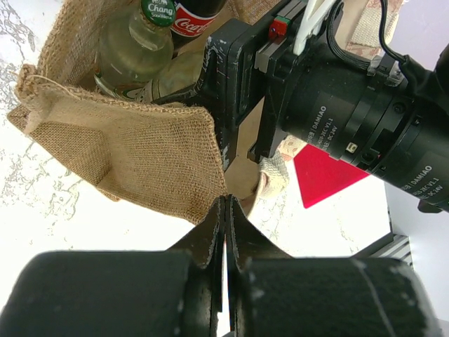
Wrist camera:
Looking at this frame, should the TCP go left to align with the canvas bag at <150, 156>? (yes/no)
yes
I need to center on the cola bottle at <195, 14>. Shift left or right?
left
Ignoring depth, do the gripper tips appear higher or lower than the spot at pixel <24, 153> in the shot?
lower
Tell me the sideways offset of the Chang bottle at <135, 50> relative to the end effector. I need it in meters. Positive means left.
0.077
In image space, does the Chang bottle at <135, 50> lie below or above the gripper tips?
above
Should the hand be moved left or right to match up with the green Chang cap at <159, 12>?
left
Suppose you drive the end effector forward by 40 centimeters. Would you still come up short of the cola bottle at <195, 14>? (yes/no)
no
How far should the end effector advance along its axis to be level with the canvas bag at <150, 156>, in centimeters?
4.1
